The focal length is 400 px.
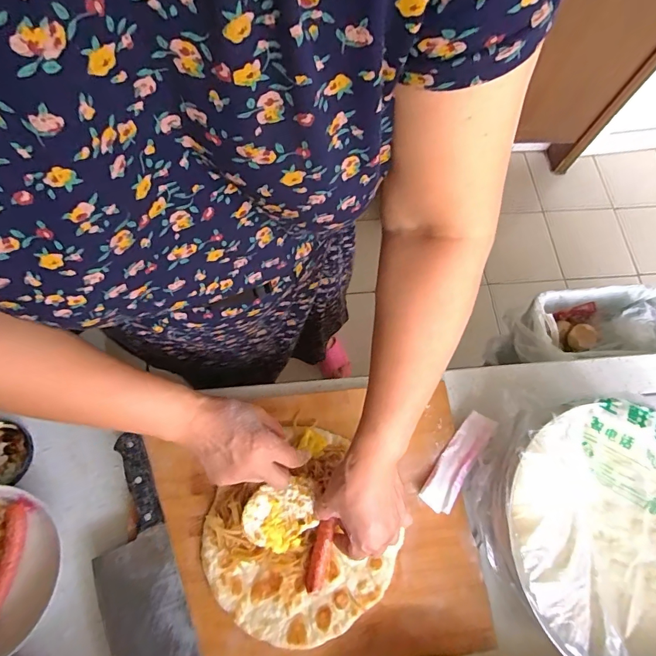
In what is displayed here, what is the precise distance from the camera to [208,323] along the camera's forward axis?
0.36 m

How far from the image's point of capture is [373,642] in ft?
1.41

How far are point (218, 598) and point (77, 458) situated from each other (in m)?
0.24

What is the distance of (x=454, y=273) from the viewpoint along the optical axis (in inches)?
11.17

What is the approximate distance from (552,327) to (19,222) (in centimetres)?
69.8

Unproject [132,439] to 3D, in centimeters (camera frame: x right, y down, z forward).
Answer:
(-22.7, 12.9, 46.0)

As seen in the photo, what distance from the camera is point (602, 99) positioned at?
3.839ft

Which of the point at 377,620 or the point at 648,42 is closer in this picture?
the point at 377,620

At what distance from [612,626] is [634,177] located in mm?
2013

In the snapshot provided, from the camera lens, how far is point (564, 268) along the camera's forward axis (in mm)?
1512

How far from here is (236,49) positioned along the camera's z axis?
15.4 cm

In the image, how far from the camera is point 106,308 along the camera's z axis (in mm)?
245

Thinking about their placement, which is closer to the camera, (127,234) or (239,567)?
(127,234)

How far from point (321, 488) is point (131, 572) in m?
0.22

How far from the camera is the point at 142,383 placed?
36.2cm

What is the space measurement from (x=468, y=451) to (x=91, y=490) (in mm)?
460

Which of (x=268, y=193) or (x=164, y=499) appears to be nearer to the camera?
(x=268, y=193)

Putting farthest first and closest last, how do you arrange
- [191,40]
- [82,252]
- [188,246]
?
[188,246] > [82,252] > [191,40]

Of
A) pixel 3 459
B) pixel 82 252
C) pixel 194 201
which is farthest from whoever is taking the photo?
pixel 3 459

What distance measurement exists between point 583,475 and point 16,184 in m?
0.55

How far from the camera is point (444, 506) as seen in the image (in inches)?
18.62

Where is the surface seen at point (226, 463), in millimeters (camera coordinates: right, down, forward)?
(-99, 133, 390)

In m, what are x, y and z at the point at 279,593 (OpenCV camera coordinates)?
(-0.052, 0.288, 0.431)
